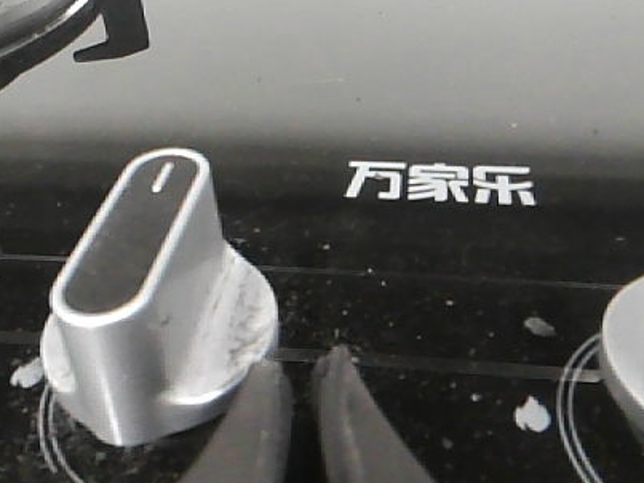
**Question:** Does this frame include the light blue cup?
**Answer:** no

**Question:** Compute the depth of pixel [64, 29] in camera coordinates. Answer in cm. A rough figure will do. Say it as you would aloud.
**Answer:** twenty-nine centimetres

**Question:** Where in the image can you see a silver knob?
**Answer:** [149, 298]

